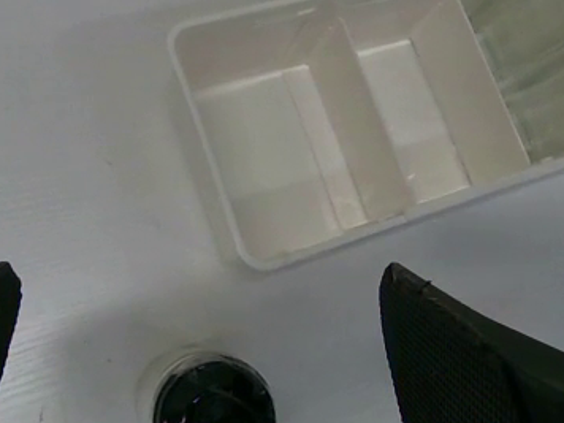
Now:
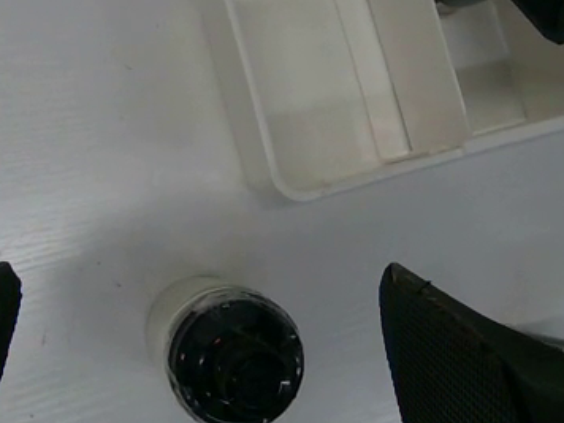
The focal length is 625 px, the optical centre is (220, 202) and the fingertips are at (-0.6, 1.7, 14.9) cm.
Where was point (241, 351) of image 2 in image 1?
[216, 408]
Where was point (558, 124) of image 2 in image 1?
[492, 187]
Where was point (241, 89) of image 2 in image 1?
[207, 177]
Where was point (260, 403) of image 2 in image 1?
out of view
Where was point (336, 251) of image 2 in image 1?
[305, 316]
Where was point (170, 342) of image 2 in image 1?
[154, 405]
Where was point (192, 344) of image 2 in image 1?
[173, 405]
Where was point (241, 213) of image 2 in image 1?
[217, 287]
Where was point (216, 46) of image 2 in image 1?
[186, 139]
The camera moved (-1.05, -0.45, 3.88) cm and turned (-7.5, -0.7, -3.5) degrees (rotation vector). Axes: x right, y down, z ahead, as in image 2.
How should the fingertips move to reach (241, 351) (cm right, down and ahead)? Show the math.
Same point in image 1: (216, 408)
Lens distortion: small
Without the rotation = (216, 408) rotated by (7.5, 0.7, 3.5) degrees = (214, 320)
Parallax in y = 320 - 351 = -31 px
Pixels from centre = 320 - 202 = 118 px
Depth = (focal length · move down - pixels from centre · move ahead) / parallax = (625 · (-0.45) - 118 · 3.88) / (-31) = (-281.25 - 457.84) / (-31) = -739.09 / (-31) = 23.8 cm
Right of the camera = (x - centre x) · depth / focal length = (241 - 220) · 23.8 / 625 = 0.8 cm
Down from the camera = (y - centre y) · depth / focal length = (351 - 202) · 23.8 / 625 = 5.7 cm
From the fingertips = (right, down, depth) - fingertips = (0.8, 5.7, 23.8) - (-0.6, 1.7, 14.9) = (1.4, 4.0, 8.9) cm
Would the fingertips close on that exact spot? no
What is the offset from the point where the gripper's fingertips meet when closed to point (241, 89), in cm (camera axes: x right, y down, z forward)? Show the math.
Same point in image 1: (207, 177)
Lens distortion: small
Without the rotation = (207, 177) rotated by (7.5, 0.7, 3.5) degrees = (219, 94)
Parallax in x = 219 - 241 = -22 px
Pixels from centre = 219 - 220 = -1 px
Depth = (focal length · move right - pixels from centre · move ahead) / parallax = (625 · (-1.05) - (-1) · 3.88) / (-22) = (-656.25 - (-3.88)) / (-22) = -652.37 / (-22) = 29.7 cm
Right of the camera = (x - centre x) · depth / focal length = (241 - 220) · 29.7 / 625 = 1.0 cm
Down from the camera = (y - centre y) · depth / focal length = (89 - 202) · 29.7 / 625 = -5.4 cm
From the fingertips = (right, down, depth) - fingertips = (1.0, -5.4, 29.7) - (-0.6, 1.7, 14.9) = (1.6, -7.1, 14.8) cm
Would the fingertips close on that exact spot? no
